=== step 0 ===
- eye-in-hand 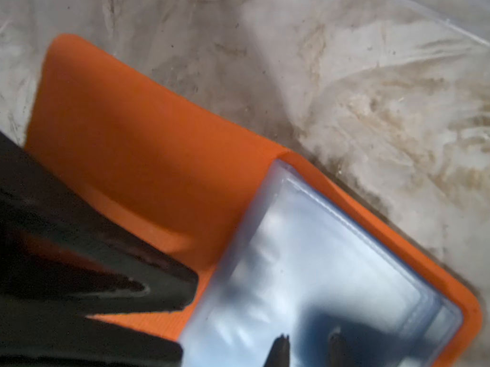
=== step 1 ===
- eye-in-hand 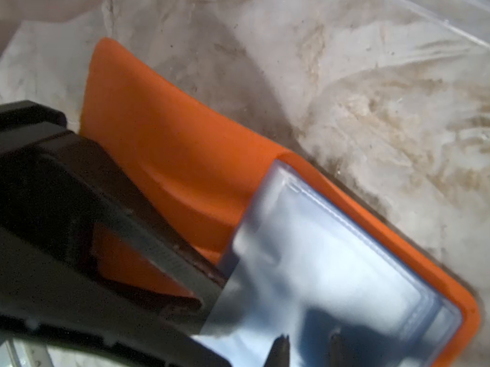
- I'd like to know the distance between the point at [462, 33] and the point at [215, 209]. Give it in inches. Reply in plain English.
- The distance separating the point at [462, 33] and the point at [215, 209] is roughly 3.9 inches.
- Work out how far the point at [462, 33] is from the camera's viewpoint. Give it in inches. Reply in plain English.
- The distance from the camera to the point at [462, 33] is 3.1 inches.
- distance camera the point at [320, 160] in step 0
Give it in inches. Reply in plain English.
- The point at [320, 160] in step 0 lies at roughly 4.2 inches from the camera.
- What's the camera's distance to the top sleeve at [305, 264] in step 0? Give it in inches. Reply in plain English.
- The top sleeve at [305, 264] in step 0 sits 4.0 inches from the camera.
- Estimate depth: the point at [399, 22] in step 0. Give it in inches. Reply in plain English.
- The picture puts the point at [399, 22] in step 0 at a depth of 3.5 inches.
